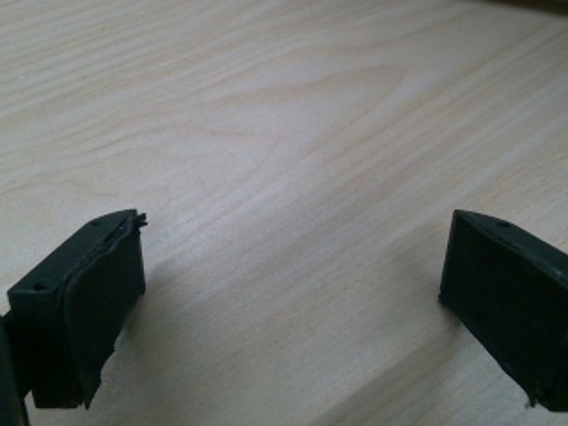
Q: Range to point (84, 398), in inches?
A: 2.5 in
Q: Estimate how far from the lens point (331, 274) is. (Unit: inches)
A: 4.2 in
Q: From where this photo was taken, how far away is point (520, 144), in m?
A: 0.130 m
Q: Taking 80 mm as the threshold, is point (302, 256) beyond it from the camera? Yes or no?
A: Yes
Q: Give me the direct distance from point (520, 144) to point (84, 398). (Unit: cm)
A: 14.1 cm
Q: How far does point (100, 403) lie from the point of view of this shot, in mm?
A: 89 mm
